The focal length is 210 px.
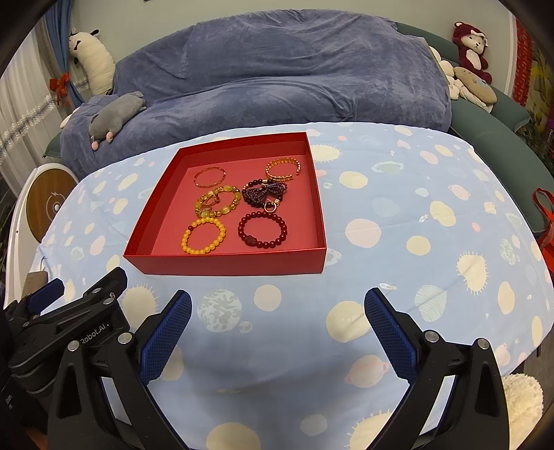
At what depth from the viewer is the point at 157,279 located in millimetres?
248

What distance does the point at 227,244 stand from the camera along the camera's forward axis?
0.270 metres

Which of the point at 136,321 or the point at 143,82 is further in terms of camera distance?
the point at 143,82

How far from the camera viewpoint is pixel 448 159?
0.349 meters

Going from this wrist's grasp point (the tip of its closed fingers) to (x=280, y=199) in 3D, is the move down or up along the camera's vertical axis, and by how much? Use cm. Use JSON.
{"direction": "up", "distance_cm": 8.4}

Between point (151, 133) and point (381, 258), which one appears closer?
point (381, 258)

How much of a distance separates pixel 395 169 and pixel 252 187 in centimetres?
25.5

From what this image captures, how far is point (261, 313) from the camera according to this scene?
0.700 ft

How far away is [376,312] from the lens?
0.291 feet

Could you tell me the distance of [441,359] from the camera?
4.6 cm

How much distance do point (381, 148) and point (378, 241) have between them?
0.239m

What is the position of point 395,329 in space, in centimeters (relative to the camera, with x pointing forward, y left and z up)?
(6.9, -4.6, -3.8)

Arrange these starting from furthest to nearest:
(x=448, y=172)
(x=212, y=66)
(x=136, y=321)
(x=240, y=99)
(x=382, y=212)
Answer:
(x=212, y=66) → (x=240, y=99) → (x=448, y=172) → (x=382, y=212) → (x=136, y=321)

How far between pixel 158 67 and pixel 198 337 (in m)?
1.630

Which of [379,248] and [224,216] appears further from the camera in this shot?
[224,216]

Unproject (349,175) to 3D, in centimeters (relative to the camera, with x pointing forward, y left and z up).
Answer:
(33.1, -11.7, 9.5)

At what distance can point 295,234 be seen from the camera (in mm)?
268

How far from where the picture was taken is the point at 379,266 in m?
0.228

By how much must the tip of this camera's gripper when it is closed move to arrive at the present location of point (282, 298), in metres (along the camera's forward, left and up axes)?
(0.092, -0.003, -0.033)

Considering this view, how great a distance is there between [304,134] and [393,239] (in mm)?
225

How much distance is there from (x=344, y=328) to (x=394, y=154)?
0.346 metres

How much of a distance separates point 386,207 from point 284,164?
0.186 m

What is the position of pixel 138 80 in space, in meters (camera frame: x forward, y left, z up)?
(0.985, 0.992, 1.089)

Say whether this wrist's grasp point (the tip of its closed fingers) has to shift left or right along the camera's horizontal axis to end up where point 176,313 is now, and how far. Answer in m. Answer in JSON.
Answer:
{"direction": "left", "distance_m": 0.048}

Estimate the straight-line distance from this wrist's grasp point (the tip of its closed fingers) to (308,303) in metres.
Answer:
0.098

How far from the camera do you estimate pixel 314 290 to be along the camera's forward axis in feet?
0.729

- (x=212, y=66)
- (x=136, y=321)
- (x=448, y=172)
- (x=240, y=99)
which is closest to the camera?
(x=136, y=321)
